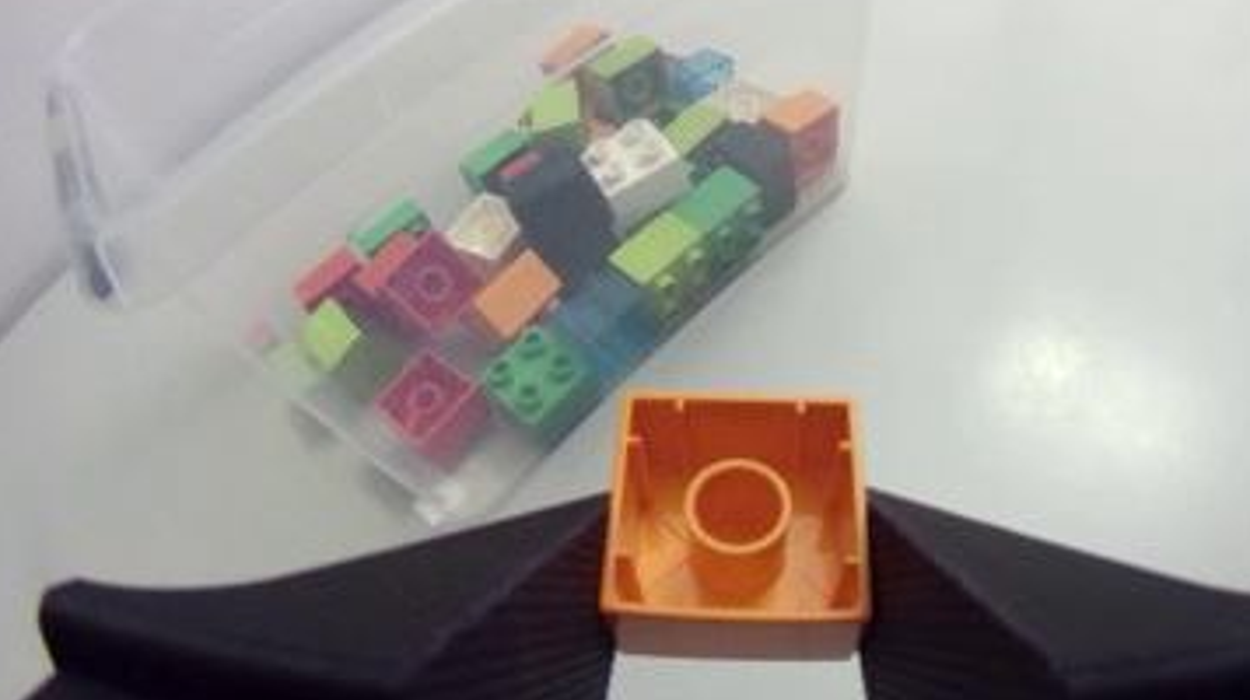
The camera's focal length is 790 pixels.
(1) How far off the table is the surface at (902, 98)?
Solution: Its height is 0.0 cm.
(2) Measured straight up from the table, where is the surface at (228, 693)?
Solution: It's 20.3 cm up.
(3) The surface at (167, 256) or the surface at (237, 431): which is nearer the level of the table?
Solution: The surface at (237, 431) is lower.
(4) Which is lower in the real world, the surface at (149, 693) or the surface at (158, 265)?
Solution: It's the surface at (158, 265).
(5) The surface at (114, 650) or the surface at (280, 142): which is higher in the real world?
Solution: The surface at (114, 650) is higher.
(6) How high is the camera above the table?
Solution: The camera is at 24.3 cm.
